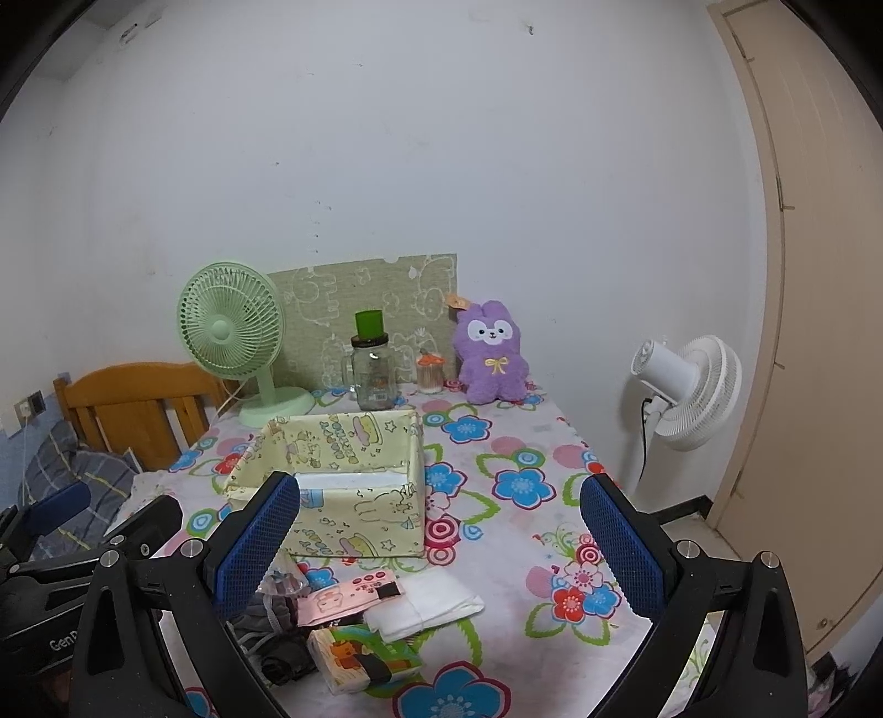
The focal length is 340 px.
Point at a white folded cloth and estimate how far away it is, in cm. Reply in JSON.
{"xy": [425, 605], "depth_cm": 22.5}
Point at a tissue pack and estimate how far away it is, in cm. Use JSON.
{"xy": [365, 658], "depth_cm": 17.4}
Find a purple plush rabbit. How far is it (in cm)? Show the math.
Pixel: (491, 354)
Edges: (457, 359), (520, 349)
Size in the image = √((520 - 457)² + (359 - 349)²) = 64 px
True size ≈ 12.7 cm
Distance from the camera = focal length × true size / size in the image = 340 × 12.7 / 64 = 67.5 cm
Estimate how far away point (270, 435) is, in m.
0.389
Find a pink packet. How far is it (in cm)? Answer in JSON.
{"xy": [345, 597], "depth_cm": 22.7}
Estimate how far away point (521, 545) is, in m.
0.317
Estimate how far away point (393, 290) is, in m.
0.713
